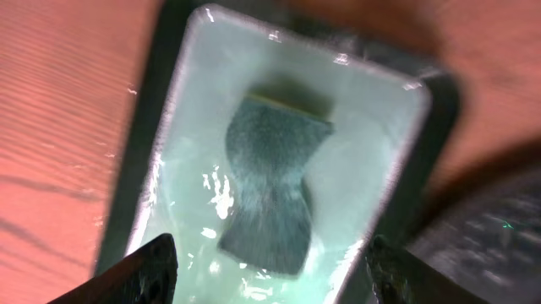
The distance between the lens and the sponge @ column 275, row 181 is 185 millimeters.
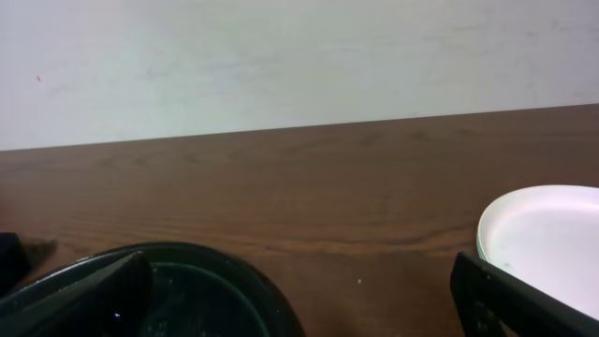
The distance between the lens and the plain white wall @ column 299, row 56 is 551 millimeters.
